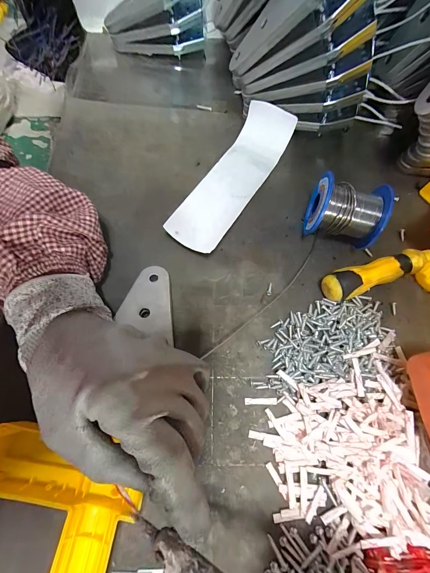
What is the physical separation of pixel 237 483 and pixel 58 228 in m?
0.250

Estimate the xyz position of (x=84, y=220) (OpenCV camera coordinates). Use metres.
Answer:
(-0.109, -0.055, 0.212)

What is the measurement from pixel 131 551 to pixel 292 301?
9.43 inches

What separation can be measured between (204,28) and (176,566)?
0.571m

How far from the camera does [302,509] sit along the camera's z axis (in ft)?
0.640

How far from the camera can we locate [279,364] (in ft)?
0.772

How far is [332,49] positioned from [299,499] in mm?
406

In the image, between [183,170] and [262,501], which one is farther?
[183,170]

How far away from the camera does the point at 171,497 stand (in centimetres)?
11.6

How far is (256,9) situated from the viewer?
0.293 m

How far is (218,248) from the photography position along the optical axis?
10.87 inches

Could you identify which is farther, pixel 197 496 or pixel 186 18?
pixel 186 18

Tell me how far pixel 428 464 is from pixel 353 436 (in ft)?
0.175

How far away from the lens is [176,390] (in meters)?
0.146

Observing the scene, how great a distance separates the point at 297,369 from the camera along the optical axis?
233 mm

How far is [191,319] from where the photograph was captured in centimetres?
24.9

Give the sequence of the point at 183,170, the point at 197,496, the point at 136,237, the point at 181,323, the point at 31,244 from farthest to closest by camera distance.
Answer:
the point at 183,170 > the point at 136,237 > the point at 181,323 > the point at 31,244 > the point at 197,496

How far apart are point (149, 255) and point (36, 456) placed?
195 mm

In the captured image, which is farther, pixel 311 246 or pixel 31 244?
pixel 311 246

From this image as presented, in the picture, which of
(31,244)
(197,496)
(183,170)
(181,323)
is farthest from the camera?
(183,170)

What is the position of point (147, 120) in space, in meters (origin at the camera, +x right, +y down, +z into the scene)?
(-0.087, -0.216, 0.330)

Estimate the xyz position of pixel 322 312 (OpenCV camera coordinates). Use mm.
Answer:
(108, 26, 256)

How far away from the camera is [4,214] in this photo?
0.199m
